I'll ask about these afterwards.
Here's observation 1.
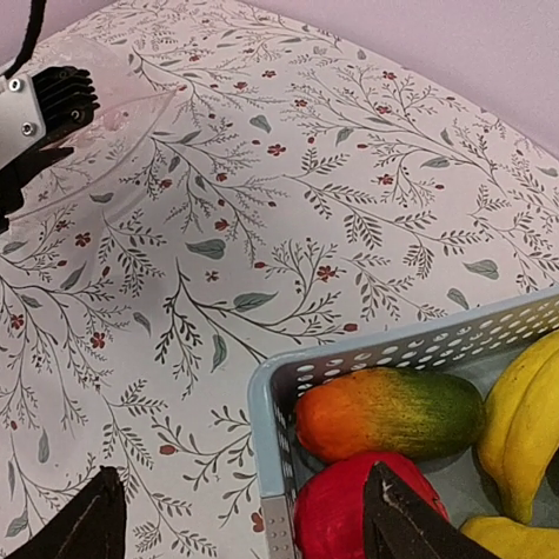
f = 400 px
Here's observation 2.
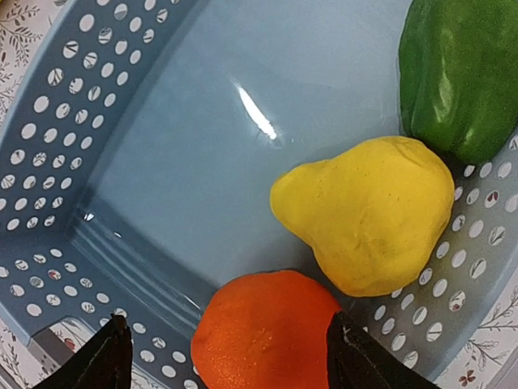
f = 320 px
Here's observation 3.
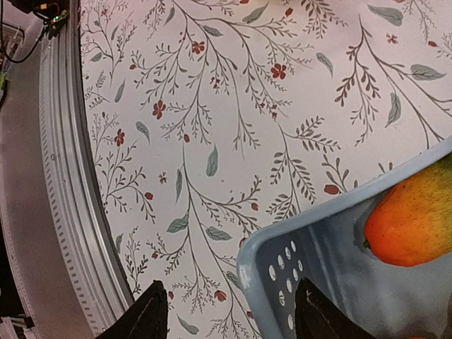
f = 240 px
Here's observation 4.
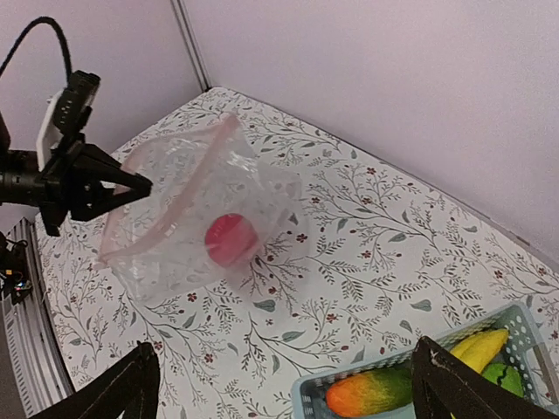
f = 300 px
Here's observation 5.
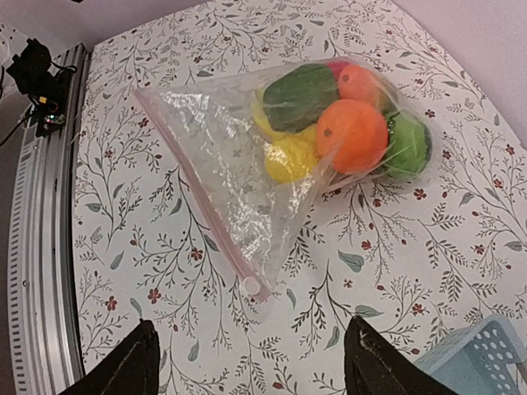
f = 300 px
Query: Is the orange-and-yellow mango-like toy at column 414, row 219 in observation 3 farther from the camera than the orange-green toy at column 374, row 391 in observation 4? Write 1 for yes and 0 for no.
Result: 0
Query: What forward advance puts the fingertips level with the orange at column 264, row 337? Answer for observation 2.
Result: Roughly 9 millimetres.
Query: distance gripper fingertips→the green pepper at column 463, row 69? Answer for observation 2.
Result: Roughly 135 millimetres.
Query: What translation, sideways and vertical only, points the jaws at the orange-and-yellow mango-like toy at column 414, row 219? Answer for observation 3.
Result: Right: 91 millimetres, up: 25 millimetres.
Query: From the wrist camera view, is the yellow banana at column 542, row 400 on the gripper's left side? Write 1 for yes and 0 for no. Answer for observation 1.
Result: 0
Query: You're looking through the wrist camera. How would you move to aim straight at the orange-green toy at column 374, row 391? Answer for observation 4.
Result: Right: 99 millimetres, down: 201 millimetres.
